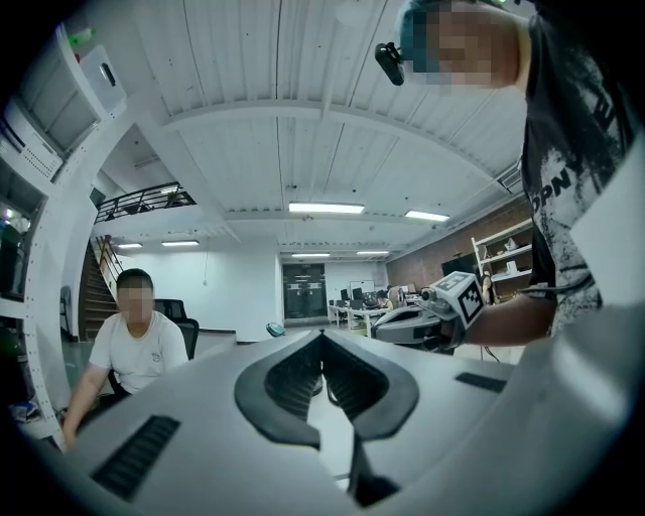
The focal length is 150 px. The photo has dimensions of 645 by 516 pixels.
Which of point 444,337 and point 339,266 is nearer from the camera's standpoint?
point 444,337

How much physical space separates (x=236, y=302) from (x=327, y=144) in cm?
389.4

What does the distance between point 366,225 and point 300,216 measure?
1.806 m

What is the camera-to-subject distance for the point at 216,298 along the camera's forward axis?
11.266 ft

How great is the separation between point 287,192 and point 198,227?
8.157ft

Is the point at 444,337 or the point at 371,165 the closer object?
the point at 444,337

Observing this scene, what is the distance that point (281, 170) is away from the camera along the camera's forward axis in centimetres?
199.3

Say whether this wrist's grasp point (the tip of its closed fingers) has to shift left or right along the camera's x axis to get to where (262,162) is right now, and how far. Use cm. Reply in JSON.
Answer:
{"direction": "left", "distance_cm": 82.0}

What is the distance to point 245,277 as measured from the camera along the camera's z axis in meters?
3.711

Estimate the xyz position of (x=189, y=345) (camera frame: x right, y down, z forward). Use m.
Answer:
(-0.977, 0.651, 0.823)

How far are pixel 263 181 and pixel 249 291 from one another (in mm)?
2717

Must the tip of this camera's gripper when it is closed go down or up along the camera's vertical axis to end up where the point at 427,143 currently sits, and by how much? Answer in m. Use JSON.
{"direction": "up", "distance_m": 1.409}

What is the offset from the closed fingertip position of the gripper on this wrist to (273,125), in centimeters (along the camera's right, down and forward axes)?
(-53.9, -150.6, 121.0)

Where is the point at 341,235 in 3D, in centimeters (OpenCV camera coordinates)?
(56.0, -65.3, 441.0)

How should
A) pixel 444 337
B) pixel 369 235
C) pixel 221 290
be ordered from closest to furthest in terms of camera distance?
pixel 444 337, pixel 221 290, pixel 369 235

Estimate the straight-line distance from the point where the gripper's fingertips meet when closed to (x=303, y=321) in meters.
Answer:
5.243

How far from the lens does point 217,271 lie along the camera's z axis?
3.605 metres

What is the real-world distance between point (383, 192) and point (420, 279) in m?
3.544

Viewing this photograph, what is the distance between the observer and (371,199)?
2802mm

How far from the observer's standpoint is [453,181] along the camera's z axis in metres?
2.174

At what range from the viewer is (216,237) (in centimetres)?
381.0

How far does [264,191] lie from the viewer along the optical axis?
2.387 m

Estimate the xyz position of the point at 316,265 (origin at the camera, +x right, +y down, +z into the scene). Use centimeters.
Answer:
(-17.6, 28.0, 525.6)

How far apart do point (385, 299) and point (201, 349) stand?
4.012m

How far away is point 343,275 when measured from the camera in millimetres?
4939

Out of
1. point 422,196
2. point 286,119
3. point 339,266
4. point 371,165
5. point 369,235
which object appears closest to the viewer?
point 286,119

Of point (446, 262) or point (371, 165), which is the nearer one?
point (371, 165)
